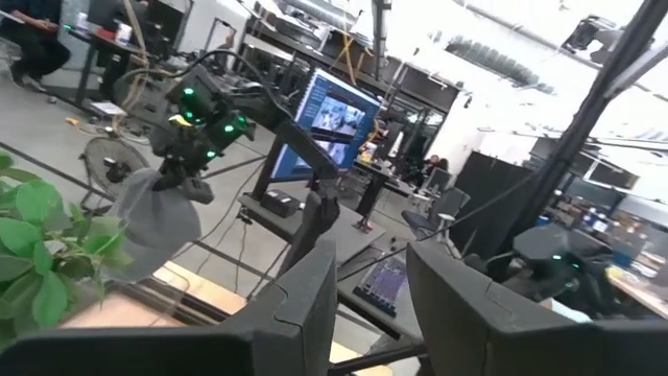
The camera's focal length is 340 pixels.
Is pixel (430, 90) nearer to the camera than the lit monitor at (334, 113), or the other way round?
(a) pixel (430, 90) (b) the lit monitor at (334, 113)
b

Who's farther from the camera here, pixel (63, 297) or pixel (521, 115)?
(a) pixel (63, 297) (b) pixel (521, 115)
b

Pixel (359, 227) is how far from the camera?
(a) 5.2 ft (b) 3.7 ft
a

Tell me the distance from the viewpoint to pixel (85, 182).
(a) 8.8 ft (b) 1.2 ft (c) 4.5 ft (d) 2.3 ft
a

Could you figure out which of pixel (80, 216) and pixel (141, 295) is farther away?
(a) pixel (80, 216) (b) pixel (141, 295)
b

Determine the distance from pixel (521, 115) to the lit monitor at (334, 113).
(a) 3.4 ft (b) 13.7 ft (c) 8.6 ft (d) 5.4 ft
b

